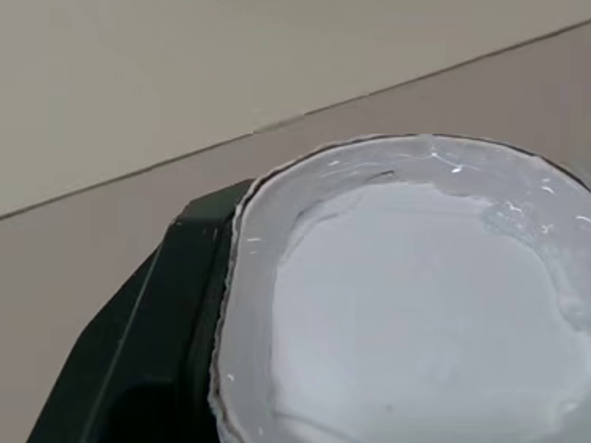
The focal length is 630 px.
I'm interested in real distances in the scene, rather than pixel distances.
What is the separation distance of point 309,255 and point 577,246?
30 millimetres

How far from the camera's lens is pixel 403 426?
5.9cm

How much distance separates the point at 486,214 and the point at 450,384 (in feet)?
0.07

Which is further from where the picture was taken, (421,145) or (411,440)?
(421,145)

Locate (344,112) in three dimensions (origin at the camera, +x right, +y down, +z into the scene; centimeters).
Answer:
(2.2, -4.7, 26.8)

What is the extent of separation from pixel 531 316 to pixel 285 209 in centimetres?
3.0

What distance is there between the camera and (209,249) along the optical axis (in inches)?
2.85

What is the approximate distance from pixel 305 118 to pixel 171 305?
0.21 meters

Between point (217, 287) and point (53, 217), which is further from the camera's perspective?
point (53, 217)

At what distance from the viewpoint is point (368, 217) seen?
0.07m

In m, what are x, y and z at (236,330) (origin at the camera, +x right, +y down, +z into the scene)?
(-0.006, 0.011, 0.065)

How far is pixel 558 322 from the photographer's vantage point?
6.3 centimetres

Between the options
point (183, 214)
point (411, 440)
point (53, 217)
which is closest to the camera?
point (411, 440)

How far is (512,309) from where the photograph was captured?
65mm

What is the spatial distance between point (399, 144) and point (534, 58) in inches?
8.83

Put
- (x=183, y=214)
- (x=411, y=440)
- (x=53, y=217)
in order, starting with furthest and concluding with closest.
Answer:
(x=53, y=217) → (x=183, y=214) → (x=411, y=440)

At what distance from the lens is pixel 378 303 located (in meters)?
0.07

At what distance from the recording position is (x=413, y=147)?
0.08m

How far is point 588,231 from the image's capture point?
6.7 centimetres

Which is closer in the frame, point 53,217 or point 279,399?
point 279,399

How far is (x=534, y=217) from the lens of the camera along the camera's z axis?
2.81 inches

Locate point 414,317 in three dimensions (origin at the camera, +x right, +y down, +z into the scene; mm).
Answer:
(12, 10, 65)
